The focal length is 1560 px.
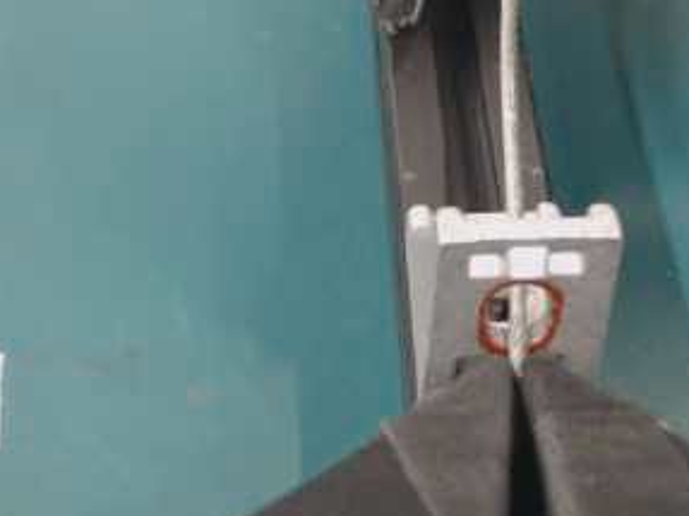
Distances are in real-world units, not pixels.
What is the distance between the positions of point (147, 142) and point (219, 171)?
1.4cm

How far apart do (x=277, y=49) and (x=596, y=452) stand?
18.3cm

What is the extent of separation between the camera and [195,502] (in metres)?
0.22

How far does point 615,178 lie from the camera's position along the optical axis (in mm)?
264

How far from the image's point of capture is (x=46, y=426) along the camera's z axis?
227 mm

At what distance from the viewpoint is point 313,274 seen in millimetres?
248

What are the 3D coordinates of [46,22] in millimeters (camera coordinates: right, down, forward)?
(-53, -42, 289)

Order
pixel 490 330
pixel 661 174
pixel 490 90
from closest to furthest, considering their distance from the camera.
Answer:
1. pixel 490 330
2. pixel 490 90
3. pixel 661 174

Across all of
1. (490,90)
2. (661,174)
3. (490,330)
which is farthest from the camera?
(661,174)

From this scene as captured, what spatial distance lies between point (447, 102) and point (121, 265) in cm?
6.4

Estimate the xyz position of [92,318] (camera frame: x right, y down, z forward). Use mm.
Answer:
(-38, 9, 241)

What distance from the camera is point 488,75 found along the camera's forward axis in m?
0.22

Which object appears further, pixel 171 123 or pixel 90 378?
pixel 171 123

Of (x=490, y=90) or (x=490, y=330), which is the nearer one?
(x=490, y=330)

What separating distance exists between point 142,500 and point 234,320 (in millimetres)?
35

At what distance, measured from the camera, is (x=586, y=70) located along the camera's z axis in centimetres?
28.3

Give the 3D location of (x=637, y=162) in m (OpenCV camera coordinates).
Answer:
(0.050, -0.017, 0.266)

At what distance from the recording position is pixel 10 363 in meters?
0.23

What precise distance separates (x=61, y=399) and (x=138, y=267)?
1.09 inches

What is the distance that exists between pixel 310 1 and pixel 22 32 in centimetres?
5.2

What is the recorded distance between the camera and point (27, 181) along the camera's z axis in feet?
0.86

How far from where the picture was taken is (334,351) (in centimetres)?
23.7

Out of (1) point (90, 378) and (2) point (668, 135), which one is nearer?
(1) point (90, 378)
